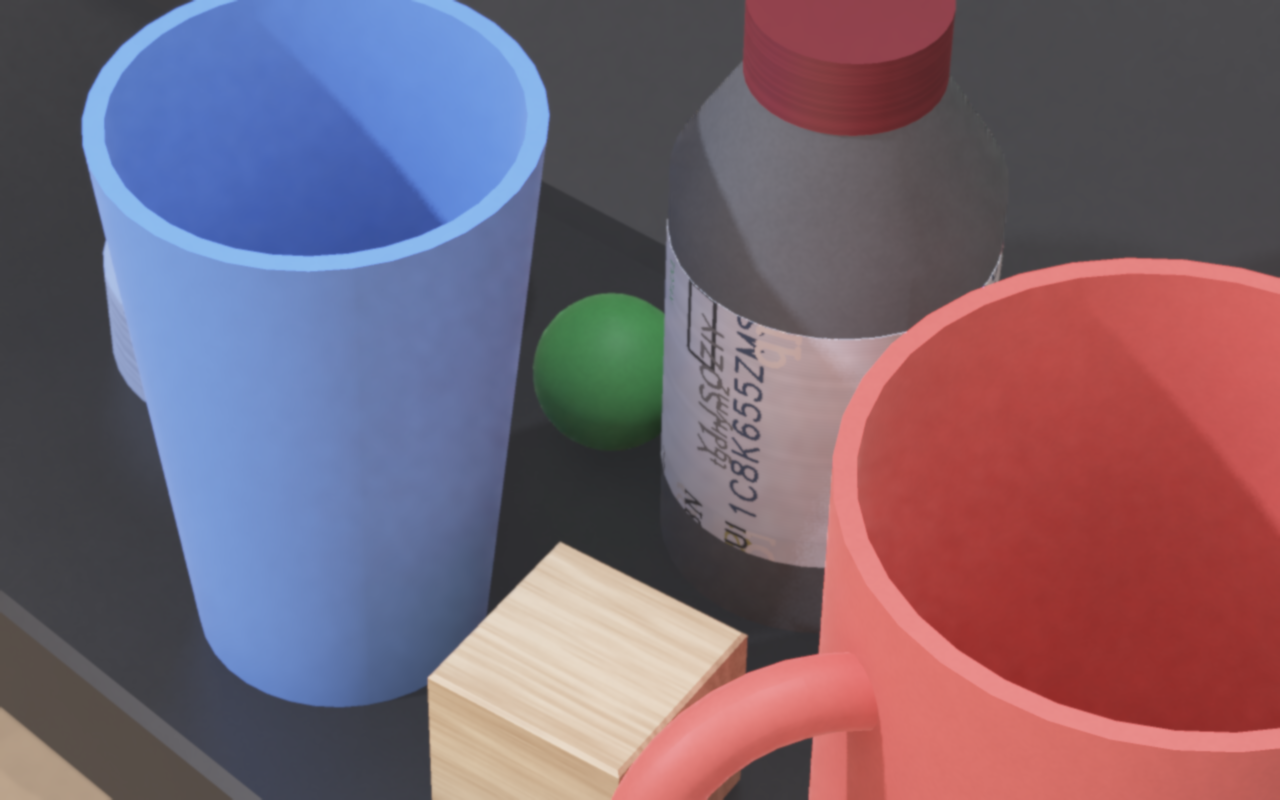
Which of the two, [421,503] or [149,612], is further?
[149,612]

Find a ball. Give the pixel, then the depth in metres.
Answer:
(603, 372), 0.597 metres

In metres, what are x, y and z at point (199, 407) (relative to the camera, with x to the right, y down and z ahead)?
(-0.062, 0.001, 0.528)

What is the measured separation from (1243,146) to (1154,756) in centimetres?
24.7

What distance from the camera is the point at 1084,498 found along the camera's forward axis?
52.6 centimetres

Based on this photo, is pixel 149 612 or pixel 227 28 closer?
pixel 227 28

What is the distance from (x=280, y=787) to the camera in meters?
0.562

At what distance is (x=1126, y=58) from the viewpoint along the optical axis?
68.2 cm

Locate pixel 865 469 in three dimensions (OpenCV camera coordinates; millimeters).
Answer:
(29, 9, 484)

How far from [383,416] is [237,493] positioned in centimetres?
2.9

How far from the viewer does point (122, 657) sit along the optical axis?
0.580 meters

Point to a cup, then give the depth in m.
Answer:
(327, 361), 0.513 m

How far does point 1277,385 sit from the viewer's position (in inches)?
19.89

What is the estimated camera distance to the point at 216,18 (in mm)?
541

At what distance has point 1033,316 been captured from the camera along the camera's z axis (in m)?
0.499

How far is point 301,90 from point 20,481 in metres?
0.095

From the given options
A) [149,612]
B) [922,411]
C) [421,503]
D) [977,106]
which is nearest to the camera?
[922,411]

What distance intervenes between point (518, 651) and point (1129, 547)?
89mm

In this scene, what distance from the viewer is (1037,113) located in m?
0.670
